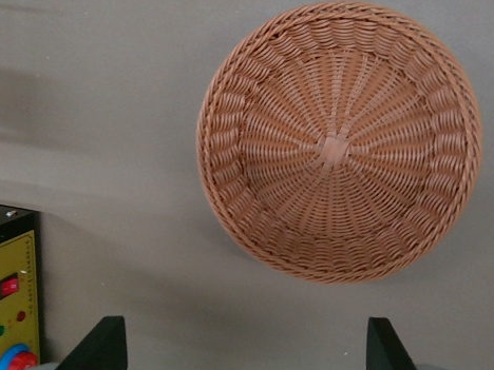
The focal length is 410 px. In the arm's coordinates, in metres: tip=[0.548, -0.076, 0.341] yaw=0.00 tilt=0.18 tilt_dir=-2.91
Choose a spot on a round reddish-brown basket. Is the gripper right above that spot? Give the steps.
Round reddish-brown basket: at (339, 128)
Spot straight below the gripper: (316, 179)
Error right in the image ≈ 0.025 m
Error up in the image ≈ 0.060 m
Image right, in the arm's axes = (cos(yaw), sin(yaw)) = (cos(0.00), sin(0.00)) = (1.000, 0.000)
Image up, in the arm's axes = (-sin(yaw), cos(yaw)) = (0.000, 1.000)
Move = error right × image right + error up × image up = 0.025 × (1.000, 0.000) + 0.060 × (0.000, 1.000) = (0.025, 0.060) m
New position = tip + move = (0.548, -0.076) + (0.025, 0.060) = (0.573, -0.016) m
Distance to move = √(0.025² + 0.060²) = 0.065 m
Lined up (within 0.02 m)? 0.065 ≥ 0.02, so no
